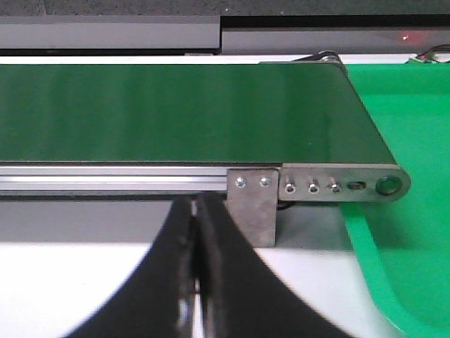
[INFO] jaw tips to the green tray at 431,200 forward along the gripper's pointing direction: 21.1 centimetres.
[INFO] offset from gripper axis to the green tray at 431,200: Right 18.1 centimetres and down 12.3 centimetres.
